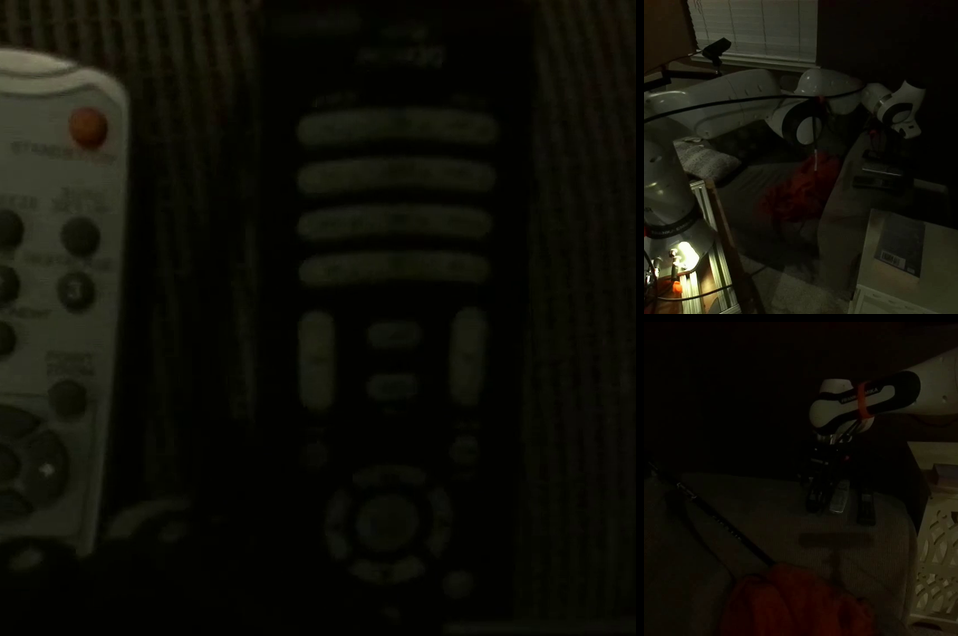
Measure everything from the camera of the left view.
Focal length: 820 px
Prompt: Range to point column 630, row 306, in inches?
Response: 8.0 in.

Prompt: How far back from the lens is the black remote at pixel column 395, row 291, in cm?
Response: 13.1 cm.

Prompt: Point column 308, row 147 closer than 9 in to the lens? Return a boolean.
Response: True

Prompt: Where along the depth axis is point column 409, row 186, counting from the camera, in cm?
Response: 13.0 cm.

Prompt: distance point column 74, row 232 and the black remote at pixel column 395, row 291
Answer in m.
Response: 0.070 m.

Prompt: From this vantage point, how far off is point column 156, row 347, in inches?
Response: 7.3 in.

